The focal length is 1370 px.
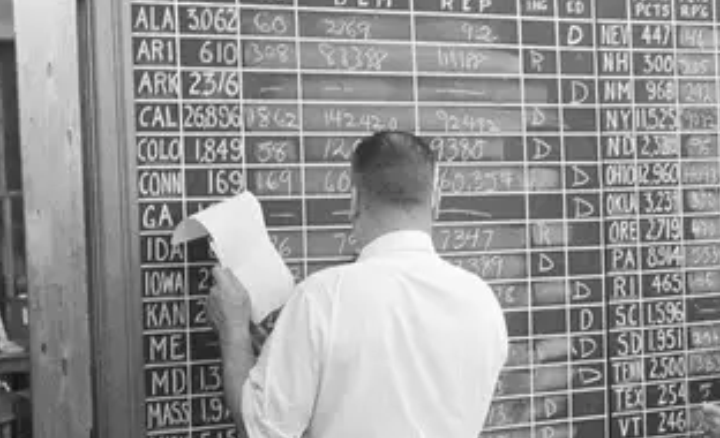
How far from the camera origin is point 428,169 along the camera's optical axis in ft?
10.1

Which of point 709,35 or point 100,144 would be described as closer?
point 100,144

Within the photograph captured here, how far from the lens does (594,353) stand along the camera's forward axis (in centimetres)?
386

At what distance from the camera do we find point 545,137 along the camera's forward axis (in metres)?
3.78

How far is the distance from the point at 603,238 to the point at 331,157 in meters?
0.88

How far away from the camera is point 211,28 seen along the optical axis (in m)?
3.34

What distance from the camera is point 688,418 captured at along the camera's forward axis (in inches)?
159

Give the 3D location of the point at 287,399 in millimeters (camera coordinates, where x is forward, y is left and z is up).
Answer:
(2890, 152, -380)

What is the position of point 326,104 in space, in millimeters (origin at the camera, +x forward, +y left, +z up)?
(3474, 84, 289)

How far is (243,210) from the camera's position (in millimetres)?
3156

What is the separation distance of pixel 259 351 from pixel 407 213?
1.59 ft

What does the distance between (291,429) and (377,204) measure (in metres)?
0.52

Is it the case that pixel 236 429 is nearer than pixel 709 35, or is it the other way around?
pixel 236 429

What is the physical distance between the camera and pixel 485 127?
3700 mm

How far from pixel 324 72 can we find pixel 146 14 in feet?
1.56

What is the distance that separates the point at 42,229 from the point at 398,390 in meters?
1.30

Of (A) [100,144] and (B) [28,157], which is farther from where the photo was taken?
(B) [28,157]

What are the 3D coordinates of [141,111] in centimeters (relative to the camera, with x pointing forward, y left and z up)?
(326, 52, 25)

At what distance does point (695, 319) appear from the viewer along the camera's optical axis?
4.03 metres

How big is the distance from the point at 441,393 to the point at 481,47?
3.63 feet

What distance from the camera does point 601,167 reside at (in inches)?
152
